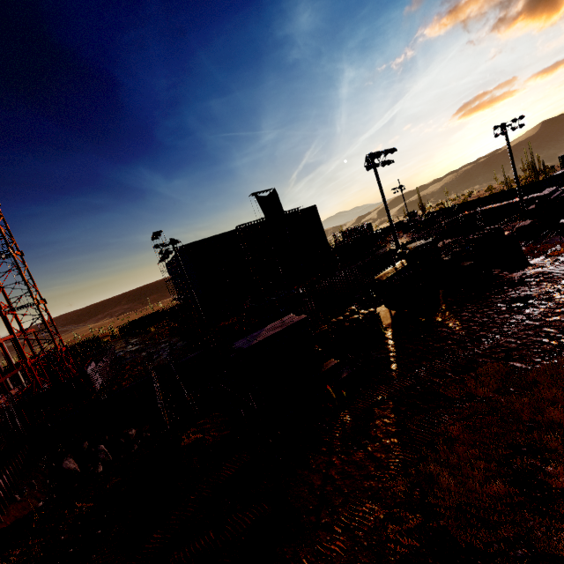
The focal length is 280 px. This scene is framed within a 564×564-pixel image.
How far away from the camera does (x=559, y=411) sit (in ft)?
26.1

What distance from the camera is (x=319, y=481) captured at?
341 inches

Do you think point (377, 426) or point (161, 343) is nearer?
point (377, 426)

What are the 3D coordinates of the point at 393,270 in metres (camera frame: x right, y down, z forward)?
(7.02, -0.69, 17.77)

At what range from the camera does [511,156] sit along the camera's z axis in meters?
31.4

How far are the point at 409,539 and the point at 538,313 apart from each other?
12.6 metres

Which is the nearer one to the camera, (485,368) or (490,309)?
(485,368)

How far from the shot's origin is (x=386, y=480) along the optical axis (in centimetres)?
794

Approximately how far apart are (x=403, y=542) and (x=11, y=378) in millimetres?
68887

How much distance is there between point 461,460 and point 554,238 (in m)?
25.4

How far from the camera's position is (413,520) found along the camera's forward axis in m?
6.73

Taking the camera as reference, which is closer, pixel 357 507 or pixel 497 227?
pixel 357 507

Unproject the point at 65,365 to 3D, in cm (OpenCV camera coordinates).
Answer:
(-2026, 780, 2641)

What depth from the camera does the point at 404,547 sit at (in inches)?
247

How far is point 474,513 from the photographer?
253 inches

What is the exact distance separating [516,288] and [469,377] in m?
10.1

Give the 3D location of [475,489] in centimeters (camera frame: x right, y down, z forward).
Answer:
(470, 505, 686)

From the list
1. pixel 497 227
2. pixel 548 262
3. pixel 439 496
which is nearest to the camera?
pixel 439 496

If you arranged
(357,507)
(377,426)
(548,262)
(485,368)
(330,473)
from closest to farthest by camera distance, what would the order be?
1. (357,507)
2. (330,473)
3. (377,426)
4. (485,368)
5. (548,262)

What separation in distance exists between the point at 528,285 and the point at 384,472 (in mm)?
15272

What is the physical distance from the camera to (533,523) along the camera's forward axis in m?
5.88

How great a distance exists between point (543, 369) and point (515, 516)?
5.74 m

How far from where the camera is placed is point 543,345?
1116cm
